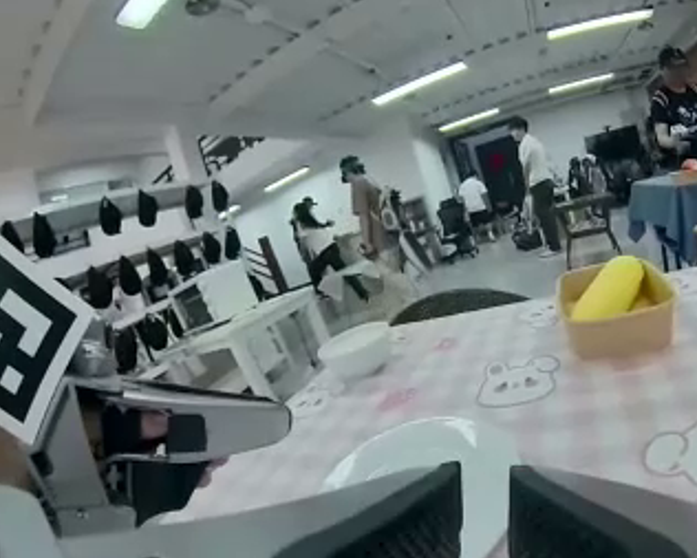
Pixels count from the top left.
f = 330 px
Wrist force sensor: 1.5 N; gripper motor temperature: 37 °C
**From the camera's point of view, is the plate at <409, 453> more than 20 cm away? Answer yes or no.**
Yes.

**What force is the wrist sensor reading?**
The wrist force sensor is reading 1.5 N.

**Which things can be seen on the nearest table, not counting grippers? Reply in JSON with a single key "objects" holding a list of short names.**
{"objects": ["white bowl", "white plate", "tan container", "yellow object", "pink and white checked tablecloth"]}

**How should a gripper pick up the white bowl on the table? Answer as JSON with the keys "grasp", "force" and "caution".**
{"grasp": "pinch the rim with one jaw inside and one outside", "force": "gentle but firm", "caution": "keep it level and avoid knocking the nearby plate"}

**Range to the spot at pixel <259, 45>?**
Roughly 307 cm.

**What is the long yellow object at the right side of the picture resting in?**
It is resting in a small tan, box-like container.

